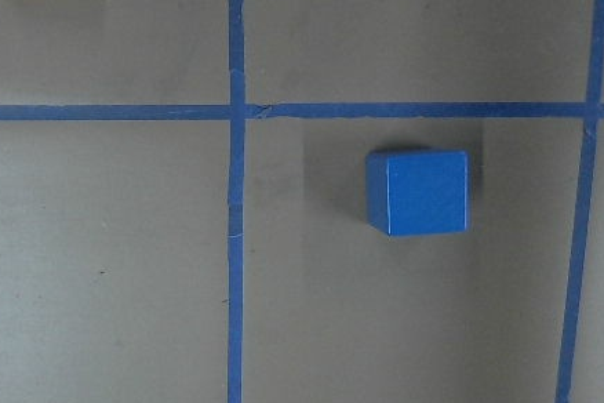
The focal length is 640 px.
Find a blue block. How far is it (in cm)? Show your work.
Pixel: (415, 188)
Edges: (367, 194), (467, 190)
Size in the image = sqrt((467 - 367)^2 + (194 - 190)^2) = 100 px
Real size: about 6.3 cm
Distance from the camera = focal length * real size / size in the image = 640 * 6.3 / 100 = 40.3 cm
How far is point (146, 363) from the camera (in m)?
0.457
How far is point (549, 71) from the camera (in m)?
0.423
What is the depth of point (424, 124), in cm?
42.9
